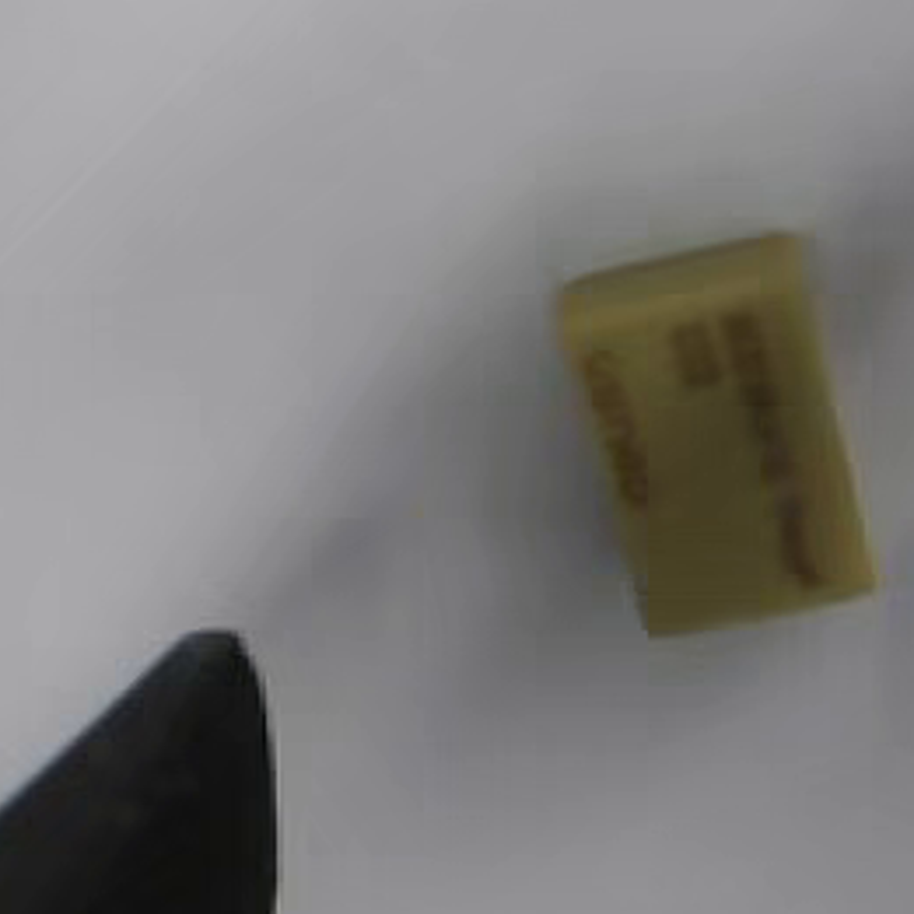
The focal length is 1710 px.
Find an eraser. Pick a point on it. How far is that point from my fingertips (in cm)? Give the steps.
Where the fingertips would meet: pixel (639, 757), depth ≈ 12.1 cm
Eraser: pixel (698, 358), depth ≈ 13.7 cm
Ahead = object depth − fingertip depth = 13.7 − 12.1 = 1.6 cm
Right of the fingertips ≈ 0.5 cm
Down from the fingertips ≈ -2.8 cm
Total distance = √(ahead² + right² + down²) = √(1.6² + 0.5² + (-2.8)²) = 3.3 cm
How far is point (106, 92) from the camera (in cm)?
13.9
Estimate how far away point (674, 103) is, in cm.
13.9
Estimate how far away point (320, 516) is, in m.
0.15
